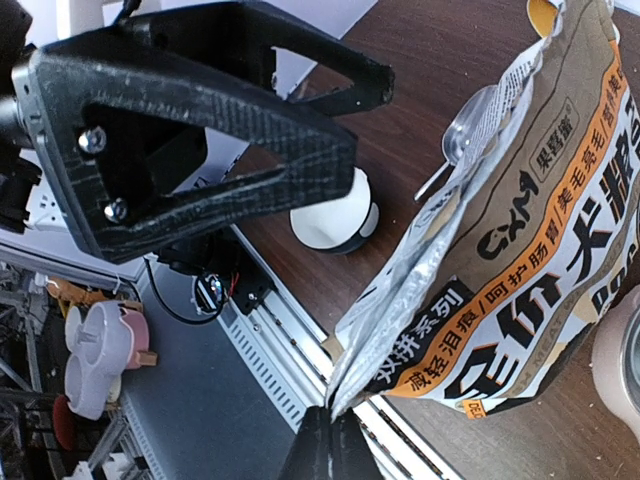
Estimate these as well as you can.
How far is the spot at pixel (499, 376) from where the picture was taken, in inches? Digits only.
6.0
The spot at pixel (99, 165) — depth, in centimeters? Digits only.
7.0
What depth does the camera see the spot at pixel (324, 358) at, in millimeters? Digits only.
422
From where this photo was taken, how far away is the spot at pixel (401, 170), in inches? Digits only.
17.5
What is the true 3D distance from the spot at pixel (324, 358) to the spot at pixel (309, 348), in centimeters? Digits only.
2.6
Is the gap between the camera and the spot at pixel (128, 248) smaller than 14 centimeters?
Yes
